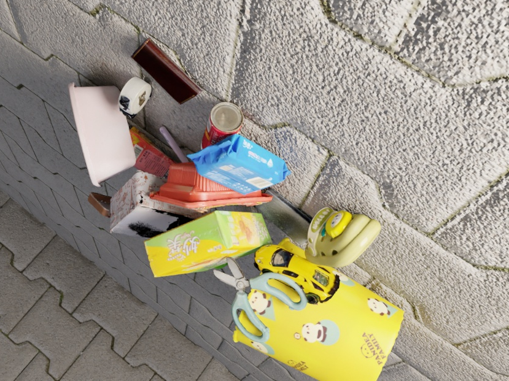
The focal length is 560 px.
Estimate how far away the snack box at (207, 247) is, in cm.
103.5
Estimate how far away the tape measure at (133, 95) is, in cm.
102.5
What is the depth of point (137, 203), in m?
1.12
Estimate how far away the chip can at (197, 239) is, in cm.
136.2
